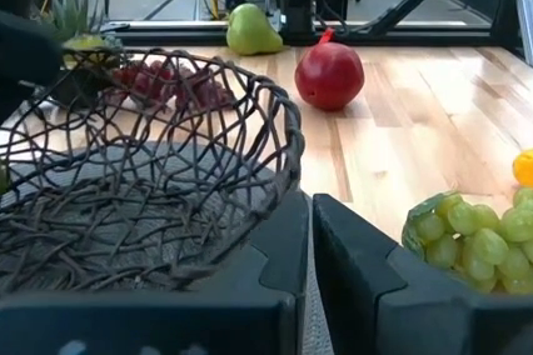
To reach the fruit at (318,65), the hand has to go right.
For the fingertips to be even with the fruit at (318,65), the arm must advance 33 cm.
